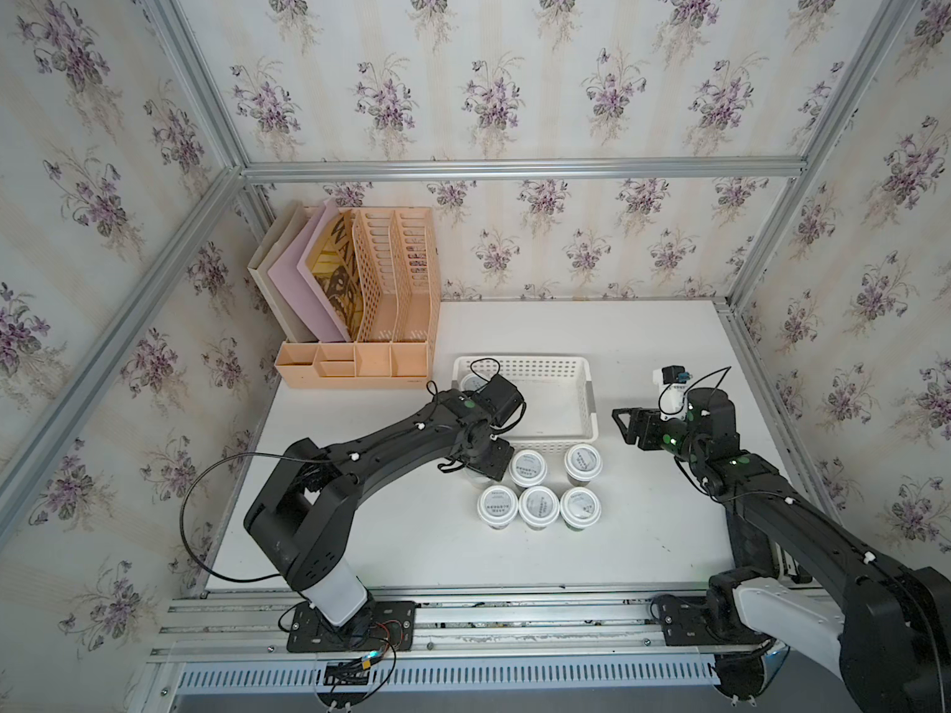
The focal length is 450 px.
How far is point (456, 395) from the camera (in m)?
0.645
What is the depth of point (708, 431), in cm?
66.1
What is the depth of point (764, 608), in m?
0.591
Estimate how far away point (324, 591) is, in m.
0.543
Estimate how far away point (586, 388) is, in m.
0.974
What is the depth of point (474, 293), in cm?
125.5
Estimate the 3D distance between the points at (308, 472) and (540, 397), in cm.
62.3
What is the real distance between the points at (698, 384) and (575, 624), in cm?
45.0
